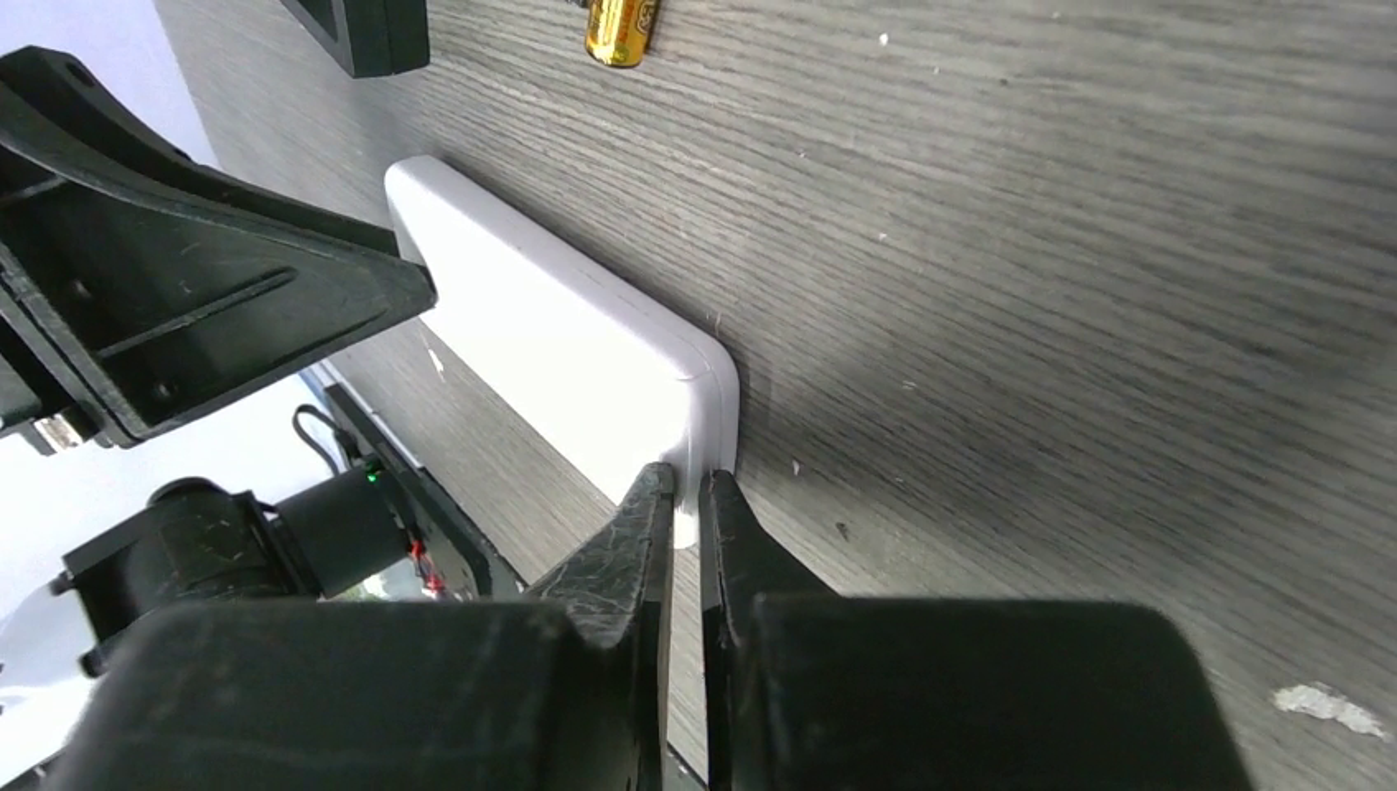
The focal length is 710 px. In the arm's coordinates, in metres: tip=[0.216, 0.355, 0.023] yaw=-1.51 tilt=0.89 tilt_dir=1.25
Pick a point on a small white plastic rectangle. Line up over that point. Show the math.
Small white plastic rectangle: pixel (608, 371)
Going straight down, the gripper lands at: (736, 451)
Error right in the picture ≈ -0.021 m
Error up in the picture ≈ 0.018 m
Picture right, in the arm's axes = (cos(yaw), sin(yaw)) = (cos(-1.51), sin(-1.51)) = (0.061, -0.998)
Picture up, in the arm's axes = (-sin(yaw), cos(yaw)) = (0.998, 0.061)
Move = error right × picture right + error up × picture up = -0.021 × (0.061, -0.998) + 0.018 × (0.998, 0.061) = (0.017, 0.022) m
Target = tip + move = (0.216, 0.355) + (0.017, 0.022) = (0.233, 0.377) m
Length of the move = √(0.017² + 0.022²) = 0.028 m
Lined up before moving (within 0.02 m)? 0.028 ≥ 0.02, so no
